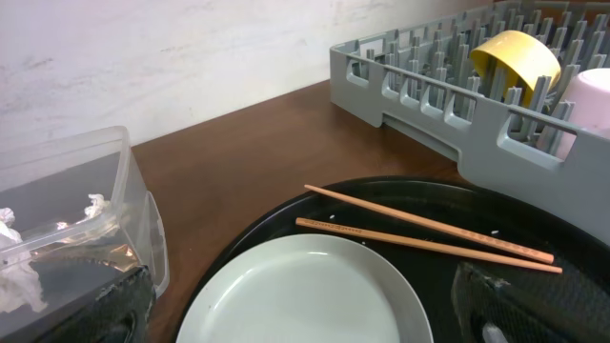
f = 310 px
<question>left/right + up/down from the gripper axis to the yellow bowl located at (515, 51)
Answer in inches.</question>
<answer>It's 10.6in to the right and 1.5in up.</answer>
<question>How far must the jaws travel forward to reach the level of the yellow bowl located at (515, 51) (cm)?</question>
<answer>Roughly 35.3cm.</answer>
